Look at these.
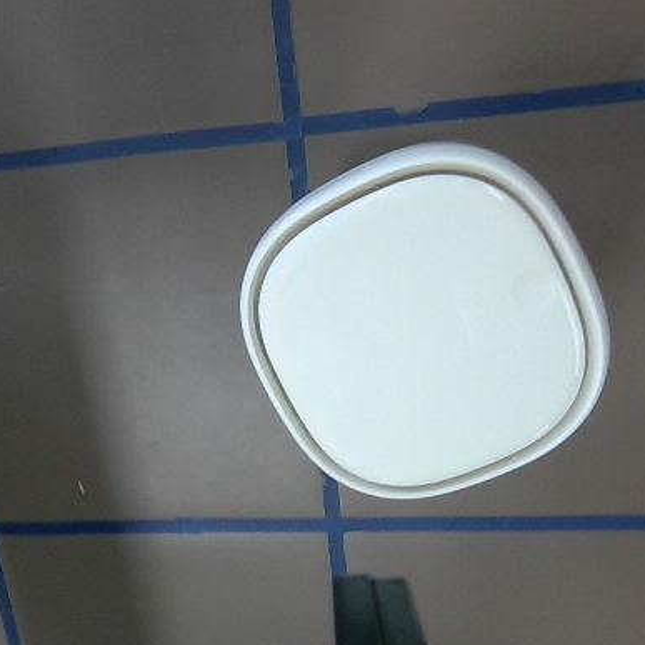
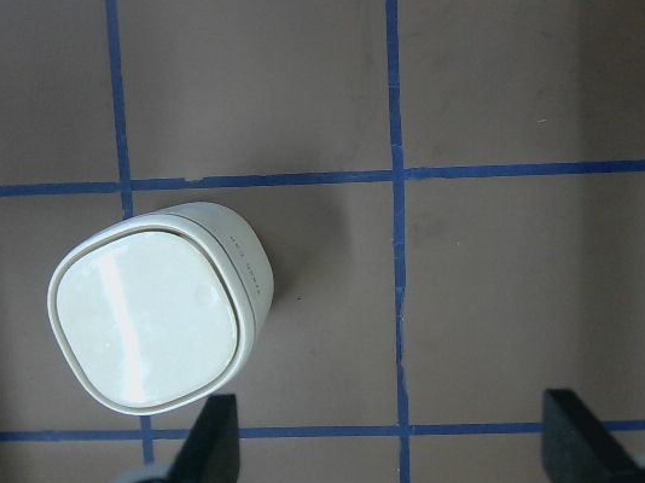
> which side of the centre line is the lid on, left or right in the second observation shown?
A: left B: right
A: left
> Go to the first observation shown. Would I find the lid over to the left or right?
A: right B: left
A: right
